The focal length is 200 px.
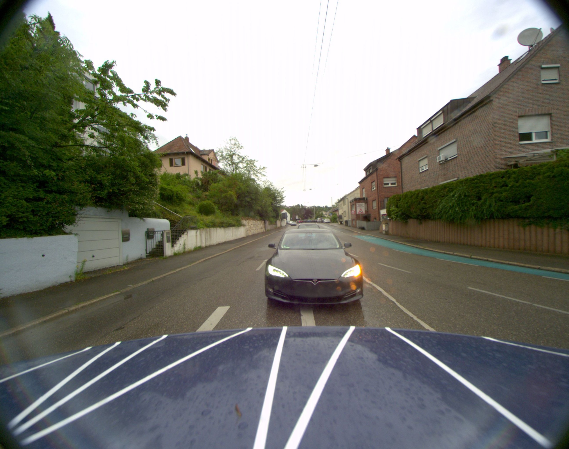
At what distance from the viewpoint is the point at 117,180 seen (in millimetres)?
9074

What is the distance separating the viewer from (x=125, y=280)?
6.99 metres

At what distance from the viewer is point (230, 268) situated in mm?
8266

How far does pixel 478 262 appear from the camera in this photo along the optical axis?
8.54 metres

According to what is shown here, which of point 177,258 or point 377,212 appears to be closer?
point 177,258

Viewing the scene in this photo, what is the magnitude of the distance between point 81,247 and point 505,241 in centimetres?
1902

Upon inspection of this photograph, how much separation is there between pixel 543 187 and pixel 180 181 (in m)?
30.1

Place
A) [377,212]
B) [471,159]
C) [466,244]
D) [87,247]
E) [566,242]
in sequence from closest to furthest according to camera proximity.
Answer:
1. [87,247]
2. [566,242]
3. [466,244]
4. [471,159]
5. [377,212]

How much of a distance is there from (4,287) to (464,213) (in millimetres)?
18417

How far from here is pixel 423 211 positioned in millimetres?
14164

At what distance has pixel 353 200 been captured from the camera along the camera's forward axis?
35.6m

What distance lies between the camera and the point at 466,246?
1178 cm

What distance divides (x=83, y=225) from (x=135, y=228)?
2446mm

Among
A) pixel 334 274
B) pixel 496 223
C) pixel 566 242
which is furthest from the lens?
pixel 496 223

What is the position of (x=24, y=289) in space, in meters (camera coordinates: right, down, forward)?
(-6.76, 1.63, 5.18)

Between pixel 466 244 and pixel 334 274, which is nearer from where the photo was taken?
pixel 334 274

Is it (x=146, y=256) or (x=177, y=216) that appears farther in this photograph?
(x=177, y=216)

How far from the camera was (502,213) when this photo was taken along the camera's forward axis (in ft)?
32.4

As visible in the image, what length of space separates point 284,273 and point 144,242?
10.2 m

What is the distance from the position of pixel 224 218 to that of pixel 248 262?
12.9m

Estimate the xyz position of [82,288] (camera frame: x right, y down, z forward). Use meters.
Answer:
(-6.15, 1.87, 6.05)

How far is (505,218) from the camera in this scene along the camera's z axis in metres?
9.87

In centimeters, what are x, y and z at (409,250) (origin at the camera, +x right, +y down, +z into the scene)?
(756, 143, 1214)
